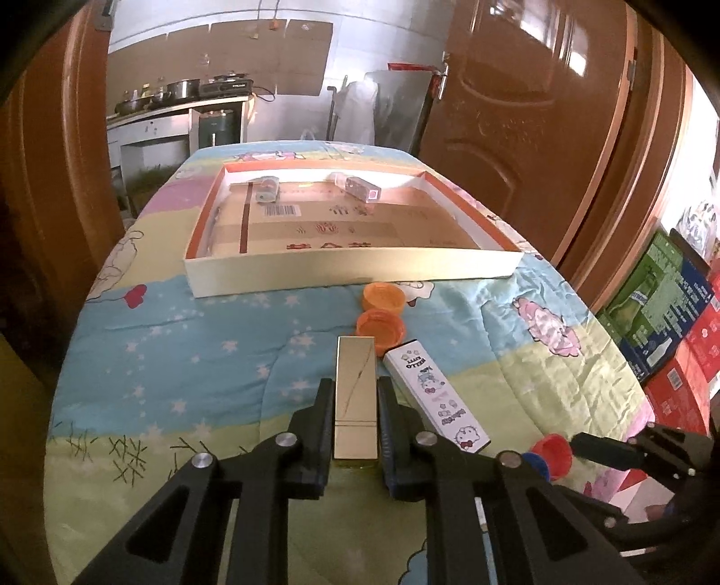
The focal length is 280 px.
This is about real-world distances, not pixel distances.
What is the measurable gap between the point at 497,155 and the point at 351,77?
1.647 metres

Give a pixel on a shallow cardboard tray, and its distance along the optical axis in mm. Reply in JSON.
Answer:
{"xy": [351, 272], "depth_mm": 199}

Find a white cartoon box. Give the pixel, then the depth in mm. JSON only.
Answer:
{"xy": [434, 401], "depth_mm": 139}

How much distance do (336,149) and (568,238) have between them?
57.7cm

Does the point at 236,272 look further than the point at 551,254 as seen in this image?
No

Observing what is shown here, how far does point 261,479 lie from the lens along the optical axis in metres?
0.061

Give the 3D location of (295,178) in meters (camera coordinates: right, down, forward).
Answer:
(-0.083, -0.184, 0.335)

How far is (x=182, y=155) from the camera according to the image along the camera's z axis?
1.334 metres

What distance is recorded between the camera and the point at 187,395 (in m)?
0.123

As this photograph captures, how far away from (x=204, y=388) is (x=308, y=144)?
1.954 ft

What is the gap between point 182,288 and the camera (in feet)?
0.574

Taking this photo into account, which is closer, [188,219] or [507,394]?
[507,394]

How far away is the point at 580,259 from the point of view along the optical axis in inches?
19.32

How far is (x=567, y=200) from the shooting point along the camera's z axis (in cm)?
46.3

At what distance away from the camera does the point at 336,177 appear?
33.7 centimetres

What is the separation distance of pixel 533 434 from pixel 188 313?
24.0 cm

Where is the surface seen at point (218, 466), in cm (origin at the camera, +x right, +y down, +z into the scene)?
(-4.2, 4.6, 6.7)

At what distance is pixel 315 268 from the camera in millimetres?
186

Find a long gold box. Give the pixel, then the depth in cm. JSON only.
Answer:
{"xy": [356, 360], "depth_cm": 12.3}

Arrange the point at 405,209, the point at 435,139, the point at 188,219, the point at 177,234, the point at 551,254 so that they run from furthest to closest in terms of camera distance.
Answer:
the point at 435,139, the point at 551,254, the point at 405,209, the point at 188,219, the point at 177,234
